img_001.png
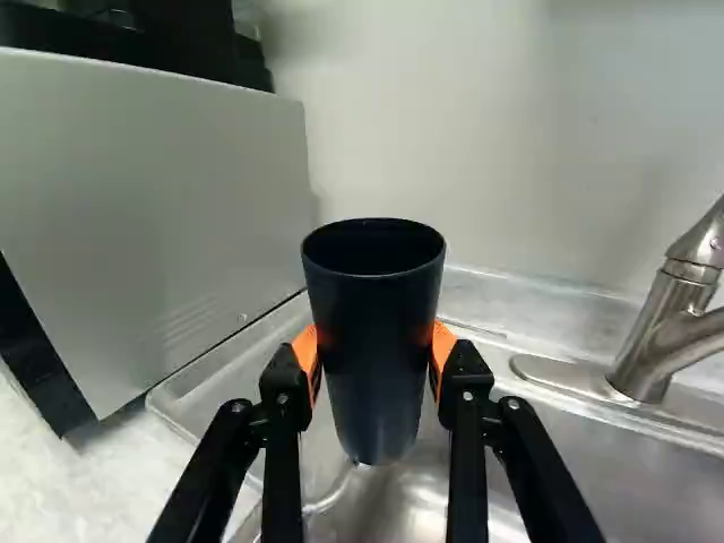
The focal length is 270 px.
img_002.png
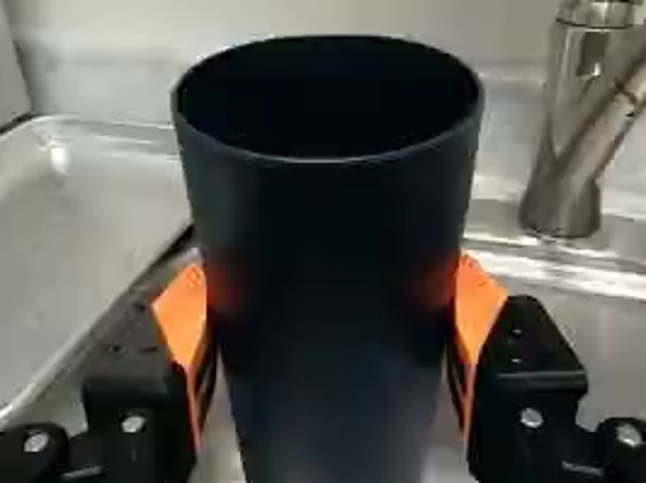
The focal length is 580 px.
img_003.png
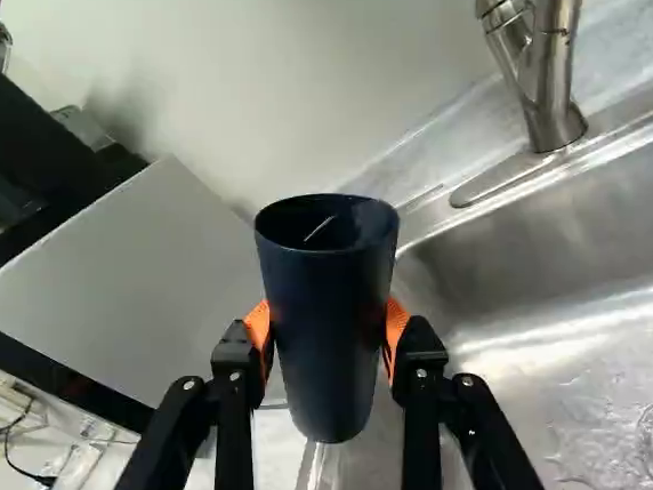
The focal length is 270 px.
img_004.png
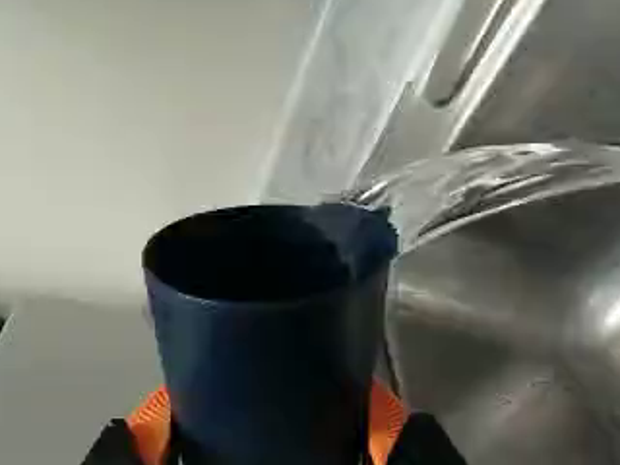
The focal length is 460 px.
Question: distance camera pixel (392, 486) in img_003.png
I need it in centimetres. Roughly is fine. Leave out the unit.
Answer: 26

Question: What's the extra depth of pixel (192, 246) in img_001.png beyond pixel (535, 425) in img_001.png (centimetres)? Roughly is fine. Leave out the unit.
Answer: 18

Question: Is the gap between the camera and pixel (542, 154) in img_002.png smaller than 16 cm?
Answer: no

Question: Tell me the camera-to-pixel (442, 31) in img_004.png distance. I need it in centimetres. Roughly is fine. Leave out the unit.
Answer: 41

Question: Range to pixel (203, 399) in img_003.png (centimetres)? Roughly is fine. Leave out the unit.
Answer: 11

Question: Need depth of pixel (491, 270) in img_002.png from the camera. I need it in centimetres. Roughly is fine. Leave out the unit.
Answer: 40

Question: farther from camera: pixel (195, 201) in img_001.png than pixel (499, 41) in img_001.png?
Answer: no

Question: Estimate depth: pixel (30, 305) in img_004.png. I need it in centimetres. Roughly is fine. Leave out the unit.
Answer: 50

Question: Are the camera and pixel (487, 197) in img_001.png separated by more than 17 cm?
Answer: yes

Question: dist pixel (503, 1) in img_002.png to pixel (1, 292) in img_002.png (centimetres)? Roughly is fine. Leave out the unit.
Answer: 42

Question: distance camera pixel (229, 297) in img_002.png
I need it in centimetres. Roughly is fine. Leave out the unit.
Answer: 13

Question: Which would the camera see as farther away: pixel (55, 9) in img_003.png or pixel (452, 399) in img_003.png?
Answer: pixel (55, 9) in img_003.png

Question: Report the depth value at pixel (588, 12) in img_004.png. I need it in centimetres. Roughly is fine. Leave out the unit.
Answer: 31

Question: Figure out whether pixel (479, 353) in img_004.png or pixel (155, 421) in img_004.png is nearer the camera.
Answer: pixel (155, 421) in img_004.png

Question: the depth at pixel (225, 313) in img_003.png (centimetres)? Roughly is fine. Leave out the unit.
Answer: 44

